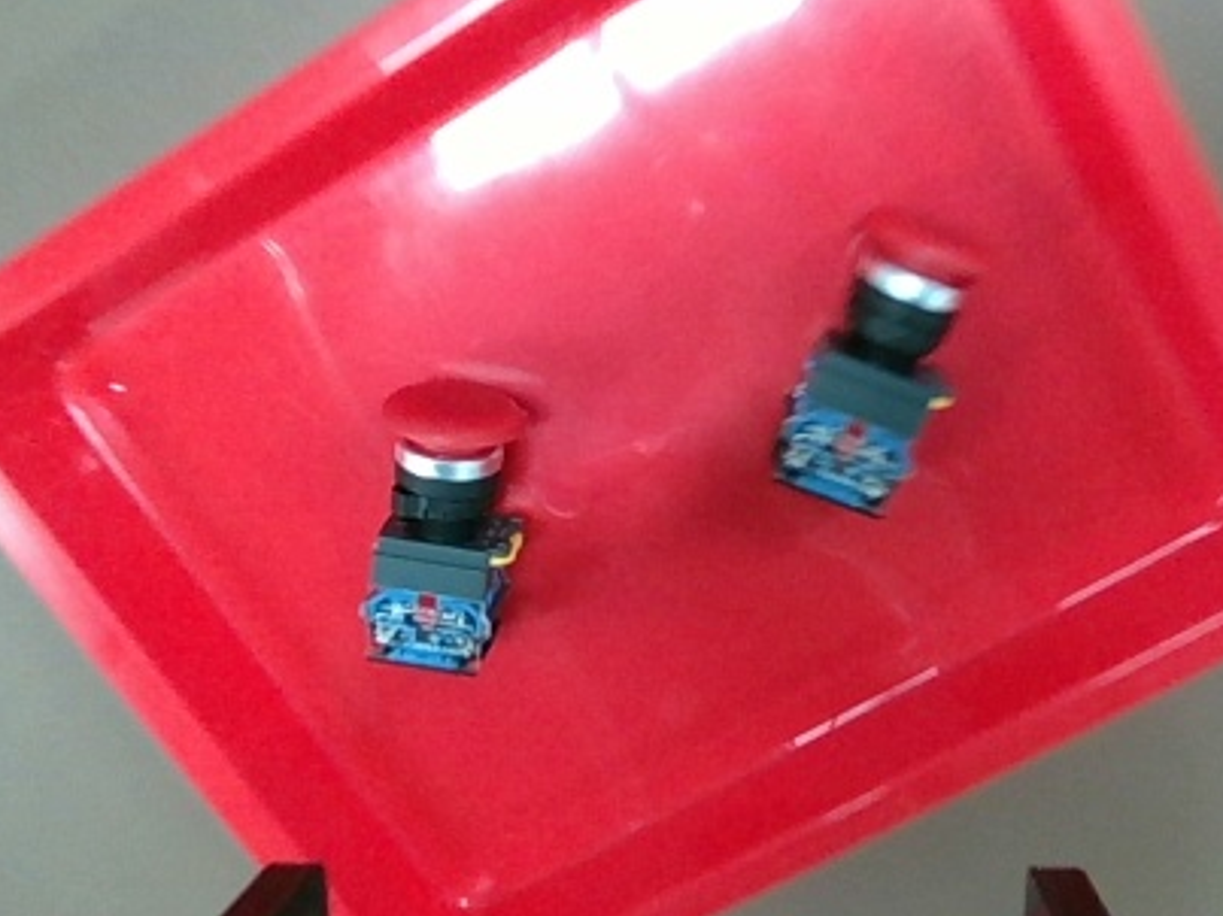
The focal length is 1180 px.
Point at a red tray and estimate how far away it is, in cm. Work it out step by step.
Location: (581, 177)
Opposite edges: (165, 741), (1172, 101)
Span in the image = √((1172 - 165)² + (741 - 101)²) = 1193 px
Real span ≈ 32.8 cm
Depth = focal length × real span / span in the image = 1180 × 32.8 / 1193 = 32.4 cm
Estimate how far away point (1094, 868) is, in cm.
38.3
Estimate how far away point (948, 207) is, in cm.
32.7
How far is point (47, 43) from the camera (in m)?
0.317
